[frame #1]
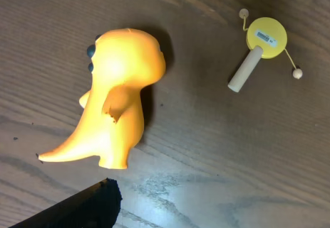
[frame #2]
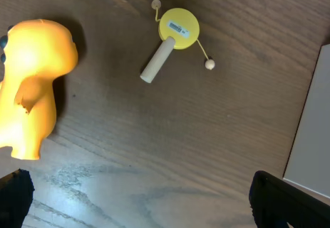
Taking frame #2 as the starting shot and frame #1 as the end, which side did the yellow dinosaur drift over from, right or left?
Left.
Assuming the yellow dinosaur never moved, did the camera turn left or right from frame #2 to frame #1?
Left.
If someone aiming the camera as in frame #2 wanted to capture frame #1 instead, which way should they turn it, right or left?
Left.
